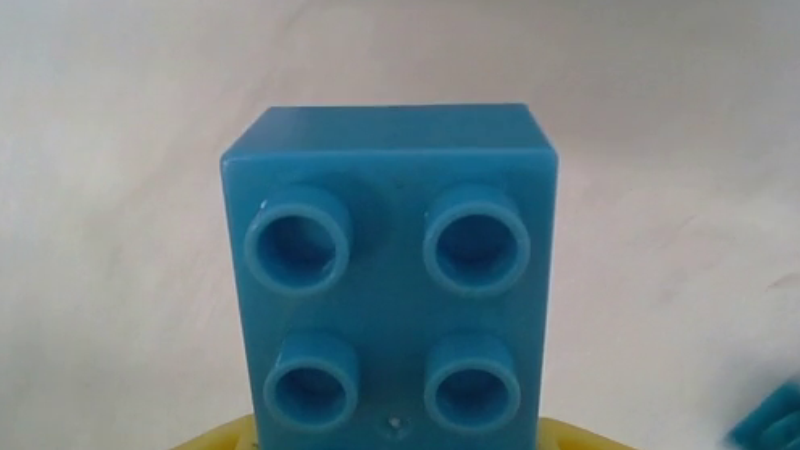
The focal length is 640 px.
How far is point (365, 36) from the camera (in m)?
0.208
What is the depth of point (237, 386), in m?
0.217
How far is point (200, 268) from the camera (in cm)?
21.5
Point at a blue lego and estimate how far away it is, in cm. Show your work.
Pixel: (391, 229)
Edge pixels: (247, 353), (542, 353)
Size in the image = 542 - 247 = 295 px
Physical size ≈ 3.2 cm
Distance from the camera = focal length × physical size / size in the image = 640 × 3.2 / 295 = 6.9 cm
